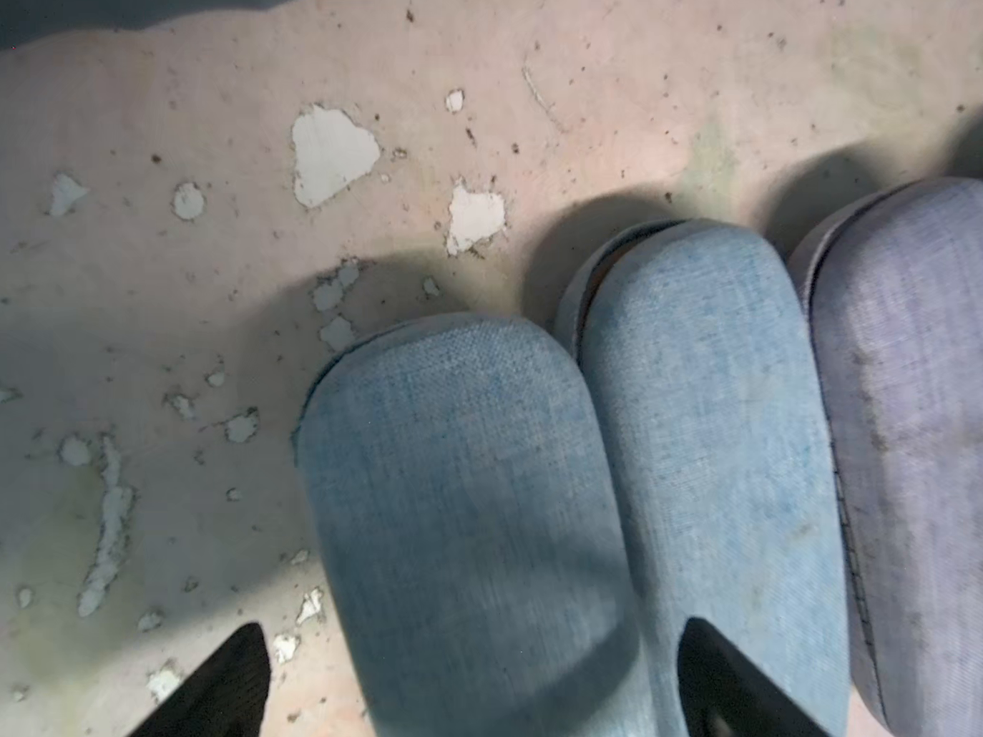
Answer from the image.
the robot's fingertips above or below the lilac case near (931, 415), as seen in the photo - Below.
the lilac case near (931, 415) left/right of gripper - Right.
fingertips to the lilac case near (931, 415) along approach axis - 3.2 cm.
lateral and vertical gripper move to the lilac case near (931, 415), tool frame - Right: 10.7 cm and up: 2.5 cm.
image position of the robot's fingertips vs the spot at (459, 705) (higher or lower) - Higher.
